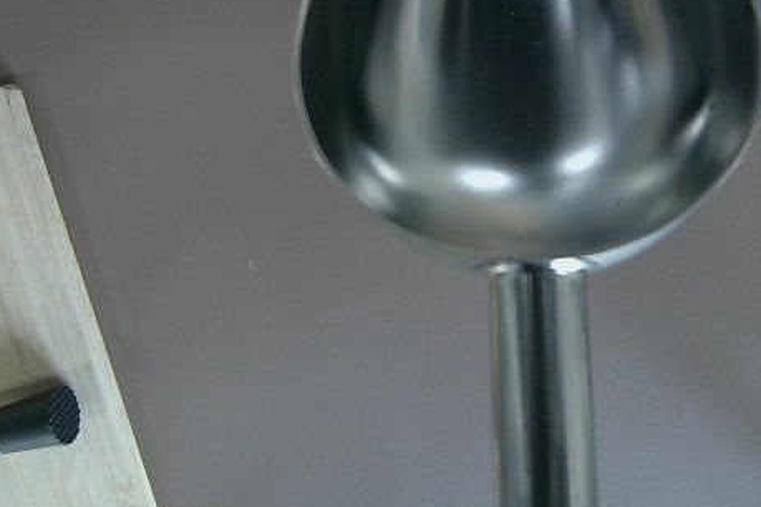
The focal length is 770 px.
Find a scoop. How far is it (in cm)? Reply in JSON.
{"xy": [531, 55], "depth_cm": 14.0}
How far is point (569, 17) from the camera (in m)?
0.141
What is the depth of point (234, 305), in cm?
44.8
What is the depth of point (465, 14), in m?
0.143
